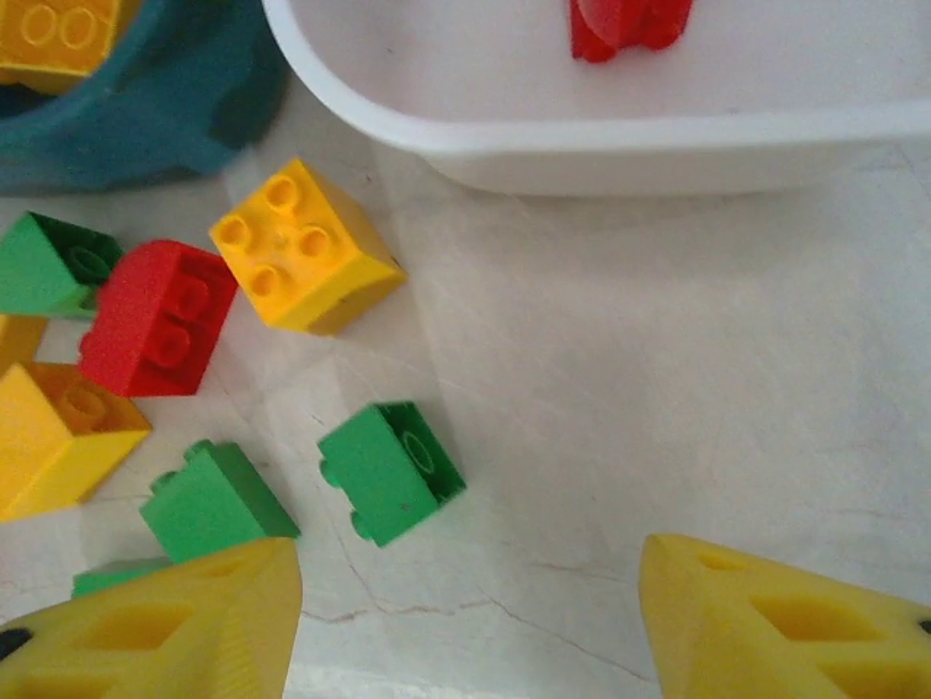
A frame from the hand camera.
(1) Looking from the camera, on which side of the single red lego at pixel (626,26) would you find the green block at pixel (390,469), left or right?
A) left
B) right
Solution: A)
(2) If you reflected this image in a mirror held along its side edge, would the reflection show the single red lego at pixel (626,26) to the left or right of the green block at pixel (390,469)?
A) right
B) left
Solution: B)
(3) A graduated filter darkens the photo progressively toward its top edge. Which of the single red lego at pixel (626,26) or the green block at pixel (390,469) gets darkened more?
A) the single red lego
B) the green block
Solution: A)
